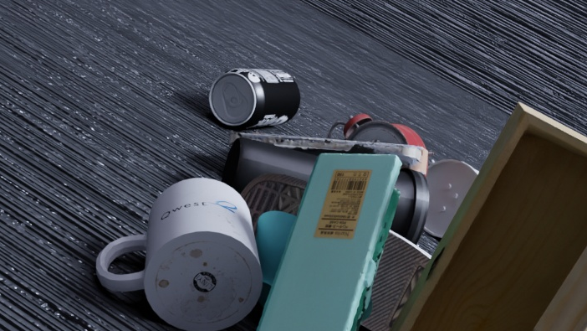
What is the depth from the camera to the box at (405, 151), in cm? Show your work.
Opposite edges: (233, 133), (428, 163)
Real span parallel to the image plane ≈ 23.3 cm
Span in pixels = sqrt((428 - 233)^2 + (163 - 133)^2) = 197 px
Focal length ≈ 770 px
Distance = focal length * real span / span in pixels = 770 * 23.3 / 197 = 91.1 cm
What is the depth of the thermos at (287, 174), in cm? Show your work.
Opposite edges: (223, 170), (428, 195)
Real span parallel to the image plane ≈ 22.4 cm
Span in pixels = sqrt((428 - 223)^2 + (195 - 170)^2) = 207 px
Distance = focal length * real span / span in pixels = 770 * 22.4 / 207 = 83.3 cm
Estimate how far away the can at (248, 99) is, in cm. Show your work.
Opposite edges: (208, 99), (300, 99)
Real span parallel to the image plane ≈ 13.1 cm
Span in pixels = 300 - 208 = 92 px
Distance = focal length * real span / span in pixels = 770 * 13.1 / 92 = 109.6 cm
